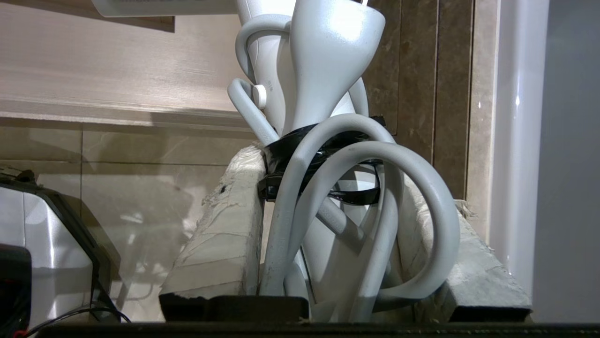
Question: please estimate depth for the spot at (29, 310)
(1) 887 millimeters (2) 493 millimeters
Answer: (2) 493 millimeters

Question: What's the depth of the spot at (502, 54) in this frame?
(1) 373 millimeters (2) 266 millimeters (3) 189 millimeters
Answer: (1) 373 millimeters

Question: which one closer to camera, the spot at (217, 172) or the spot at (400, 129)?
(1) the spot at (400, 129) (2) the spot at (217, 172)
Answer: (1) the spot at (400, 129)

